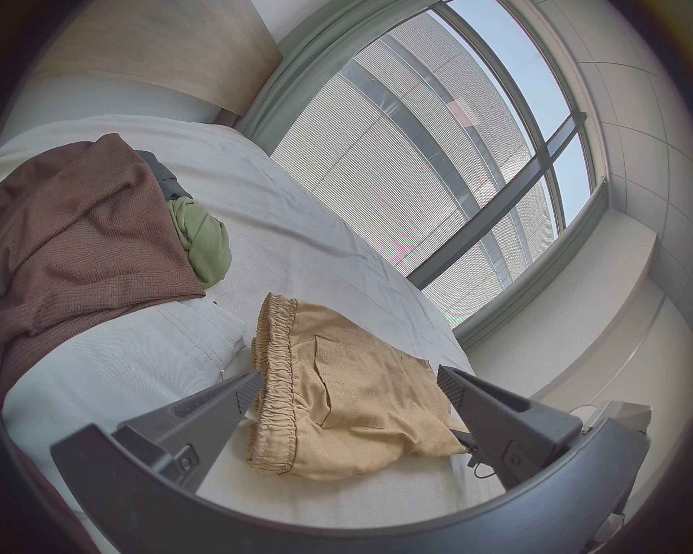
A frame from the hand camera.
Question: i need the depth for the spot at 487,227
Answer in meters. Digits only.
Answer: 1.158

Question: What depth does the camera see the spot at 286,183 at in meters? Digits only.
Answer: 0.736

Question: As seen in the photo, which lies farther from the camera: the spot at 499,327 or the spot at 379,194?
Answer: spot at 499,327

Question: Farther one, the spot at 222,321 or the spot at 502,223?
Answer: spot at 502,223

